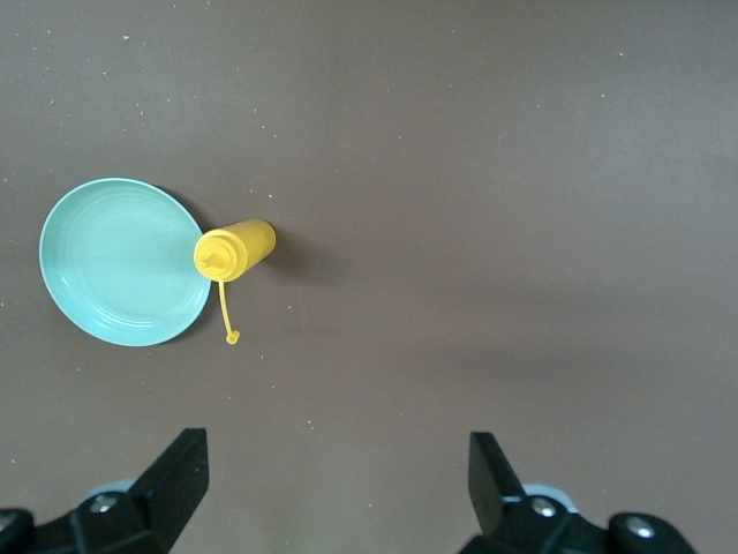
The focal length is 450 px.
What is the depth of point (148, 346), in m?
0.562
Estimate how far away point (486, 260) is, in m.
0.538
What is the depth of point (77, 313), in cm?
53.1
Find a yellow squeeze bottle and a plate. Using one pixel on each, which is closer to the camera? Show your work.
Yellow squeeze bottle: pixel (228, 251), depth ~ 39.0 cm
Plate: pixel (119, 239), depth ~ 52.6 cm
Depths: 39.0 < 52.6
Closer to the camera: yellow squeeze bottle
